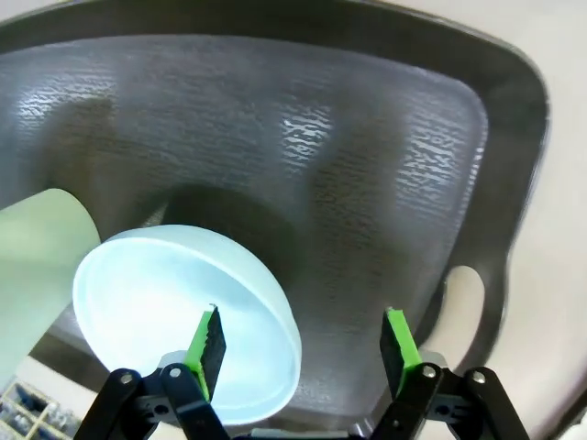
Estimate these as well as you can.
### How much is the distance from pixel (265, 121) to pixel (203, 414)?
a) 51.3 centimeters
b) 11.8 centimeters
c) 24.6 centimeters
b

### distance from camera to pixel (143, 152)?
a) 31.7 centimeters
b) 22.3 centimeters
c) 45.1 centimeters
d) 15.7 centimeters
d

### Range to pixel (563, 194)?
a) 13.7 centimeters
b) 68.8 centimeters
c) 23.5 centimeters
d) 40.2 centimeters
a

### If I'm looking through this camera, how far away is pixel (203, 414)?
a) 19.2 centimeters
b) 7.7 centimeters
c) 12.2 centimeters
b

